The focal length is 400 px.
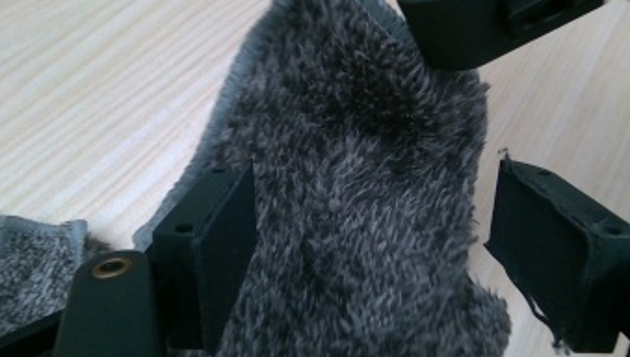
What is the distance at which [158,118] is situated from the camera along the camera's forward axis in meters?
0.216

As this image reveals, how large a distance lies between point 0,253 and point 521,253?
192 millimetres

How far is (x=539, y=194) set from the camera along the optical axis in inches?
3.15

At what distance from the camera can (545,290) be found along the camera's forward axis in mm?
78

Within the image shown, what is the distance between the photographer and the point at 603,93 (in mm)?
244

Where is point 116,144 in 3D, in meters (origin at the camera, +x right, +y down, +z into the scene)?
(-0.099, -0.017, 0.207)

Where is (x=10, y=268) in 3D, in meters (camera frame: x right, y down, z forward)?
(-0.122, 0.036, 0.170)

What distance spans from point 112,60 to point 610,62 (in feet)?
1.042

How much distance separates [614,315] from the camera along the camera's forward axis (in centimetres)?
6.7

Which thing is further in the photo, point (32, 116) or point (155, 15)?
point (155, 15)

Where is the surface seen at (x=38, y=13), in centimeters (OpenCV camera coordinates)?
(-16.5, -9.8, 24.8)

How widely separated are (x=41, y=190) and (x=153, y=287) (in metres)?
0.163

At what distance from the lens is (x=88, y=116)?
0.214 meters

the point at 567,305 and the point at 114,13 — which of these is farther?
the point at 114,13

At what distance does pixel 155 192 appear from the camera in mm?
195

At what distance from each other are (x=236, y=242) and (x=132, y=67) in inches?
7.23

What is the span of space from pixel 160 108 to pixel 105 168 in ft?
0.137

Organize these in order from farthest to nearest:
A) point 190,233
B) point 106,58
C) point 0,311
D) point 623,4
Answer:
point 623,4, point 106,58, point 0,311, point 190,233

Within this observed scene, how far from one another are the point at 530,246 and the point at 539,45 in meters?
0.233

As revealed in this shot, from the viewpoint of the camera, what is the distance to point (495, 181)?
8.19 inches

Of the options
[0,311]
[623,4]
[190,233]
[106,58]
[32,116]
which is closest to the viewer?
[190,233]

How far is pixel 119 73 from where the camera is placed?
229 mm

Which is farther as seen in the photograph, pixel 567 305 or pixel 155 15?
pixel 155 15
